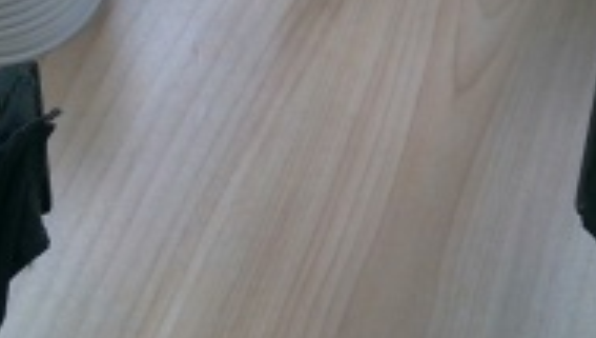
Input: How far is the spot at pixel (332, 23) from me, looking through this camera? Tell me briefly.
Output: Roughly 22 cm.
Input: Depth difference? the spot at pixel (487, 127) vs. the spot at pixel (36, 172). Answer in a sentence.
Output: I'd say 13 cm.
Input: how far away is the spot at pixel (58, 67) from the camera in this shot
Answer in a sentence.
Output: It's 20 cm away.
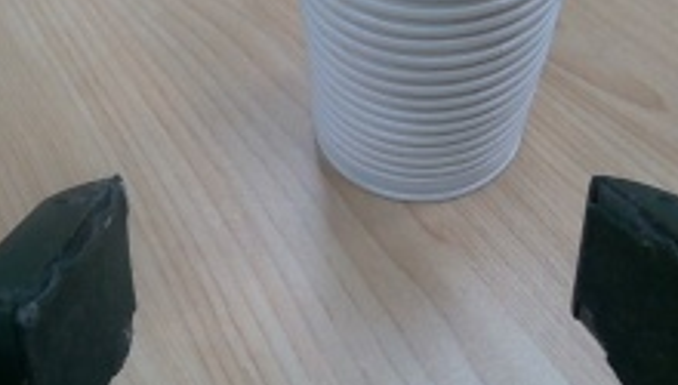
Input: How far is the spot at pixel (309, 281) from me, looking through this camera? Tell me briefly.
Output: Roughly 21 cm.
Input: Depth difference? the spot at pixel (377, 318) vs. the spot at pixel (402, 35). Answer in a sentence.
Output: I'd say 4 cm.
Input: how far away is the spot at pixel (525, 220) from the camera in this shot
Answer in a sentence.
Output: It's 22 cm away.
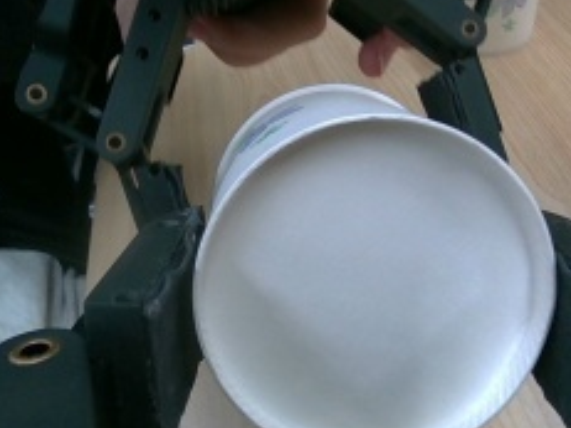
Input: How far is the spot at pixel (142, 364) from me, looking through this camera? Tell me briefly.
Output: Roughly 7 cm.
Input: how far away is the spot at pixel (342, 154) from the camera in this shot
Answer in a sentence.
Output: It's 7 cm away.
